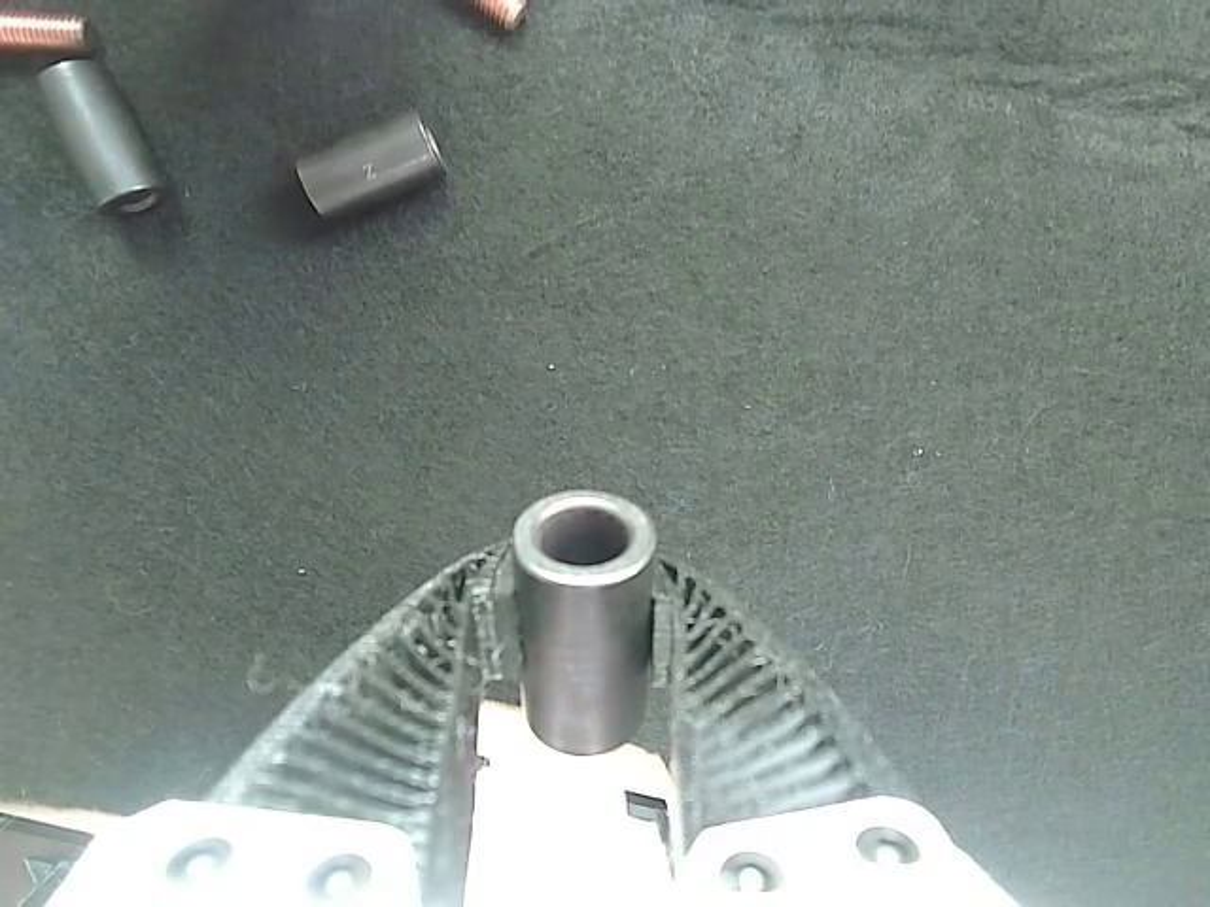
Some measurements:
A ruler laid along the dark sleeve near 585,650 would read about 41 millimetres.
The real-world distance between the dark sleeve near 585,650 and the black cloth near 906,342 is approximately 167 millimetres.
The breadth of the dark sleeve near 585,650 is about 19 millimetres.
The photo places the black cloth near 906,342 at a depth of 247 millimetres.
